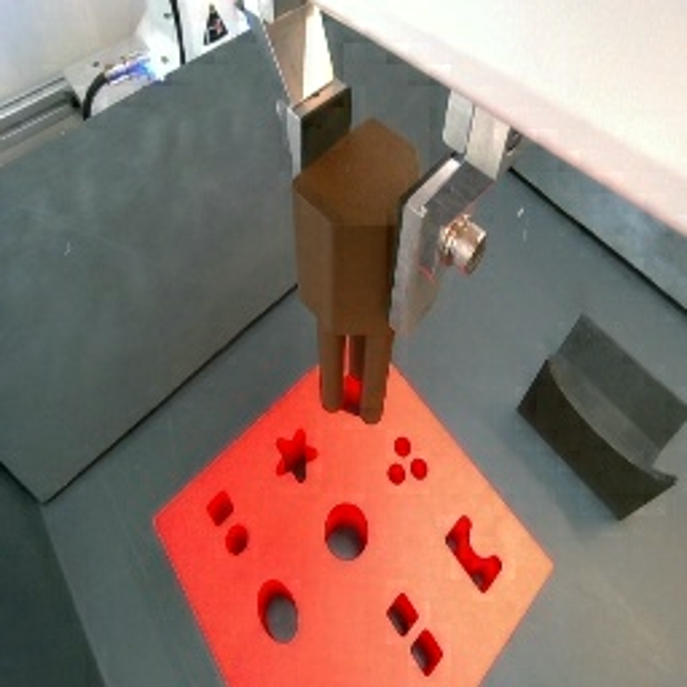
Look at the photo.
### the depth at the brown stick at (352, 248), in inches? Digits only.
5.2

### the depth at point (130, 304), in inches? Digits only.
16.2

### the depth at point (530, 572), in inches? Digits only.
12.9

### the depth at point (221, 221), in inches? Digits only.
17.7

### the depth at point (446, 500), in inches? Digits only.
13.8

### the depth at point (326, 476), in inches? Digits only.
14.1

